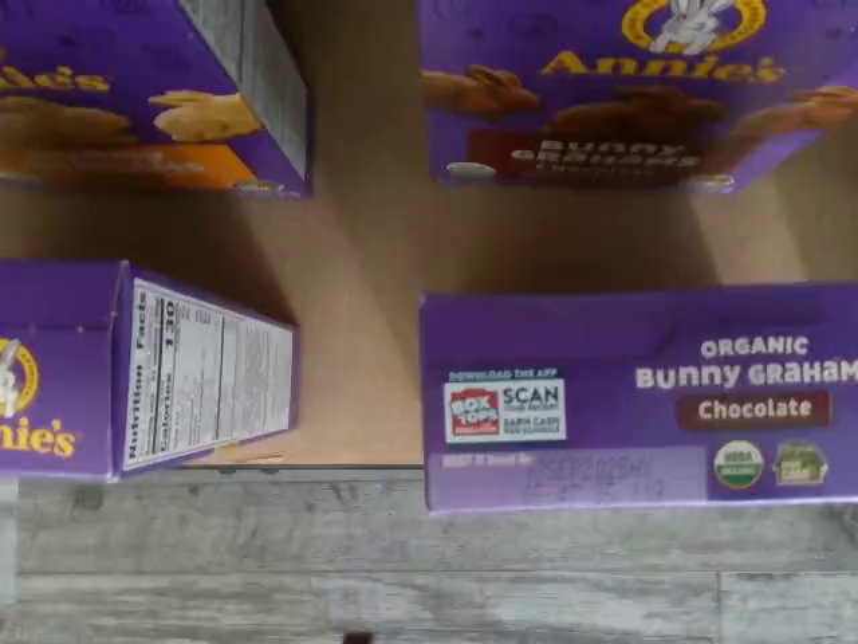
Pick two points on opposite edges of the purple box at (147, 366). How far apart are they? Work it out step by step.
Physical span ≈ 4.5 cm
Opposite edges: (146, 469), (149, 273)
Span in pixels = √((149 - 146)² + (469 - 273)²) = 196 px
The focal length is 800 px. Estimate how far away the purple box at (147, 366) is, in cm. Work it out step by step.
Distance = focal length · physical span / span in pixels = 800 · 4.5 / 196 = 18.4 cm
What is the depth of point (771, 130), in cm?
28.0
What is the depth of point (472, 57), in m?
0.228
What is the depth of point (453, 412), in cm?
16.6
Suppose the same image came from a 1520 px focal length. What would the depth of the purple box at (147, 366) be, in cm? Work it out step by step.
Distance = focal length · physical span / span in pixels = 1520 · 4.5 / 196 = 34.9 cm
